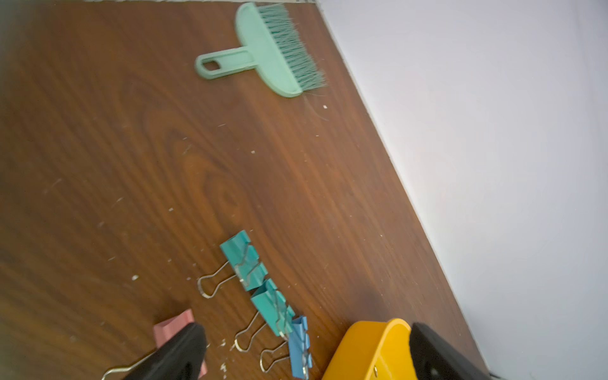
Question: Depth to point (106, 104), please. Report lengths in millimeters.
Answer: roughly 178 millimeters

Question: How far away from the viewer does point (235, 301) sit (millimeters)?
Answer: roughly 211 millimeters

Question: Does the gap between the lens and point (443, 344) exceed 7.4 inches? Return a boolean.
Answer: false

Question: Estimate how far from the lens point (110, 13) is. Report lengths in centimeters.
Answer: roughly 19.5 centimeters

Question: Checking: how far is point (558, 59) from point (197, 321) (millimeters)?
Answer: roughly 567 millimeters

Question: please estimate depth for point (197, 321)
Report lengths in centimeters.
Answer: roughly 18.7 centimeters

